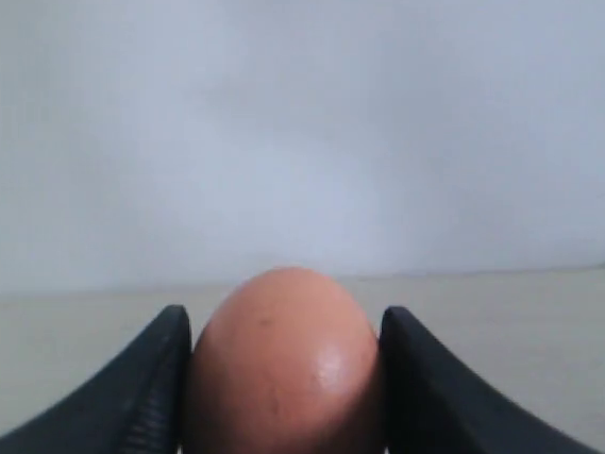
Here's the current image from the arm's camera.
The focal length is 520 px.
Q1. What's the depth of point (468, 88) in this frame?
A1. Close to 37.9 centimeters.

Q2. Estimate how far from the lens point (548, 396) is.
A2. Its depth is about 35.8 centimeters.

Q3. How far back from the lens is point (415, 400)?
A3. Somewhere near 9.4 centimeters.

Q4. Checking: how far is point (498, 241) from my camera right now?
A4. The depth is 45.6 centimeters.

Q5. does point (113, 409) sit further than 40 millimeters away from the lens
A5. yes

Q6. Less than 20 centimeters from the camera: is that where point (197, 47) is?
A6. no

